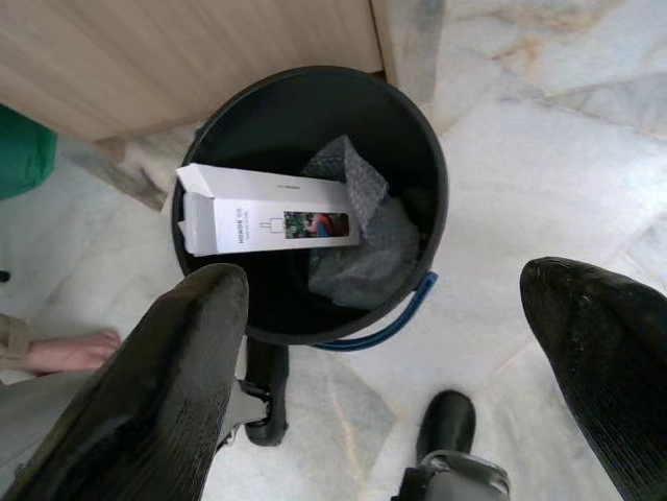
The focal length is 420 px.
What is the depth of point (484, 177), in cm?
64.5
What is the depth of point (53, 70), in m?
0.563
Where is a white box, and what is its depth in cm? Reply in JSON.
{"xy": [237, 211], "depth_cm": 46.1}
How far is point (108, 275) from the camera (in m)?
0.814
